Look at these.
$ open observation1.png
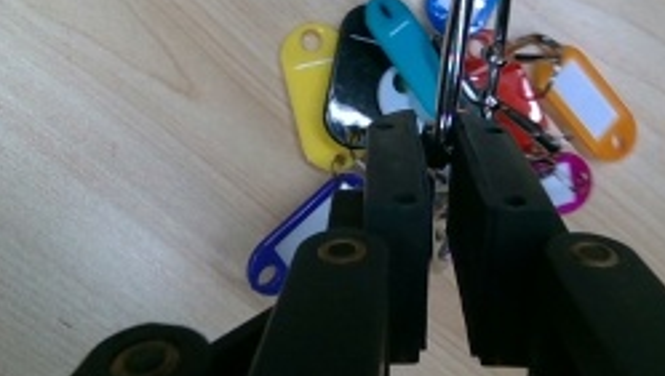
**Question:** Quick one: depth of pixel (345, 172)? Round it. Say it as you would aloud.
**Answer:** Nineteen centimetres.

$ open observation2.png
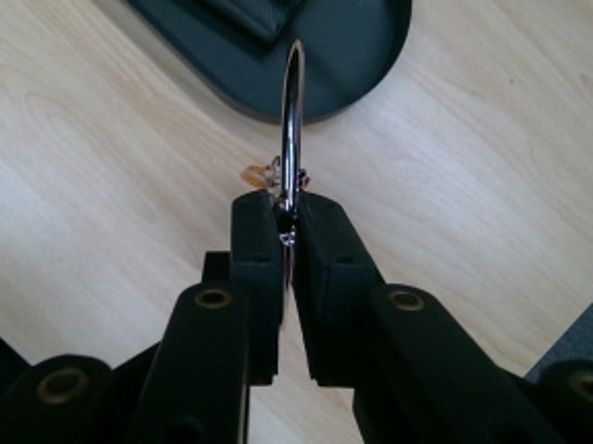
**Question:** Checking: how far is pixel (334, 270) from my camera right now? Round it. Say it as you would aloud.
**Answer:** Eight centimetres.

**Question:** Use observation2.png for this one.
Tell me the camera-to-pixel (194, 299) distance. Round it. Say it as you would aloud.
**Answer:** Seven centimetres.

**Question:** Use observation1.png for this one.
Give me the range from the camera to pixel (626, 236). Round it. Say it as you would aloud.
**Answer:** Twenty-one centimetres.

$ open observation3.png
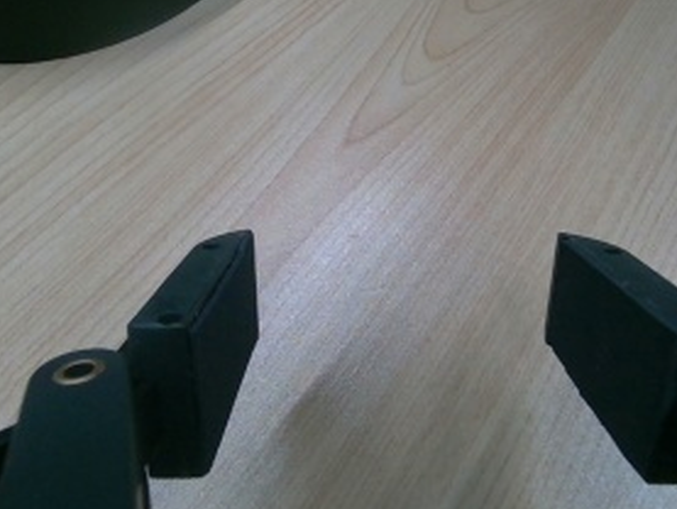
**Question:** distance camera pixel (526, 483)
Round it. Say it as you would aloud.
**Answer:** Eleven centimetres.

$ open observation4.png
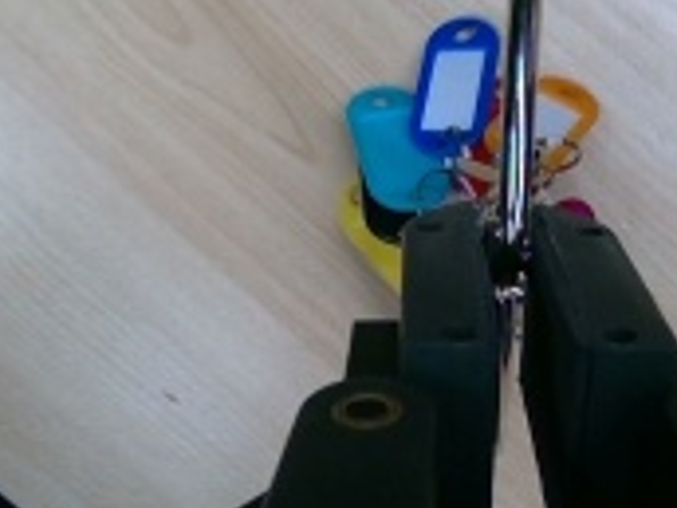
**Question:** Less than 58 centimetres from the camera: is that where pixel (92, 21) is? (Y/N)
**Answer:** Y.

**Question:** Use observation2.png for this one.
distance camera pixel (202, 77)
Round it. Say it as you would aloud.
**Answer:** Thirty centimetres.

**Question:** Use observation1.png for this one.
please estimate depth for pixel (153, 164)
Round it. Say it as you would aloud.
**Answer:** Nineteen centimetres.

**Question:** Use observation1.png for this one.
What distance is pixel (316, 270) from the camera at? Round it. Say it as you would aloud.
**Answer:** Seven centimetres.

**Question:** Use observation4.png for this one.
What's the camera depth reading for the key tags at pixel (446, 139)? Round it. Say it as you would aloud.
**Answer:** Twenty-three centimetres.

